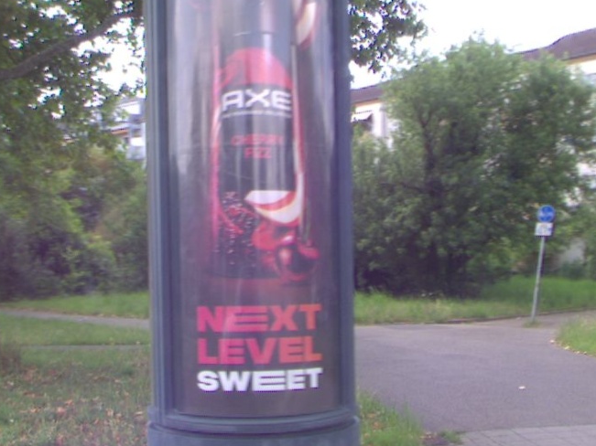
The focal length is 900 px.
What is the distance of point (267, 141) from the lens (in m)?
5.82

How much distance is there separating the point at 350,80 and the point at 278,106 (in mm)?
660

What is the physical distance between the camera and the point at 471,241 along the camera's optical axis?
27816 millimetres

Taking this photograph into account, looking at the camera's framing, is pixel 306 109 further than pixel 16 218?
No

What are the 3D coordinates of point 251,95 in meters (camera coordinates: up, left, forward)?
(0.78, 0.31, 5.83)

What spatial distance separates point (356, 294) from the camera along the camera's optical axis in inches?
246

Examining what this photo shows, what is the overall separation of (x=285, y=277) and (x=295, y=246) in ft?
0.68

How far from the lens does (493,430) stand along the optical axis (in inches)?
355

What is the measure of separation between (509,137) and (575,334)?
14.0 m

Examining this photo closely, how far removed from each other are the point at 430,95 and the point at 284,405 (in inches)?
865

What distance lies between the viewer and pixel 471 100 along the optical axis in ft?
93.2

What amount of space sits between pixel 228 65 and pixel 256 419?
2202 millimetres

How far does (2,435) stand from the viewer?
25.1 feet

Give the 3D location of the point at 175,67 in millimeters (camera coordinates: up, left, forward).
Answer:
(1000, 822, 6015)

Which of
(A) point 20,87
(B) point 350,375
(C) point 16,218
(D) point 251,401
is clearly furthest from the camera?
(C) point 16,218

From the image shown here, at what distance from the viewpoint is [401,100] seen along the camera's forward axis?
88.5 feet

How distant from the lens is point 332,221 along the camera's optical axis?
6.08 metres

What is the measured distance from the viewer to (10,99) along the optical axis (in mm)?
19494

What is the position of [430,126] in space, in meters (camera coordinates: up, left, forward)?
(2.91, -4.14, 28.93)

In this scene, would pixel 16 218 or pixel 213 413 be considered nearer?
pixel 213 413

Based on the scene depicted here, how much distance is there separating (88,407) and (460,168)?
67.0 feet

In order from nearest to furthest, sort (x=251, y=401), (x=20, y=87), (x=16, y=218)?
(x=251, y=401) → (x=20, y=87) → (x=16, y=218)

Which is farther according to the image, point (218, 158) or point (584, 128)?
point (584, 128)
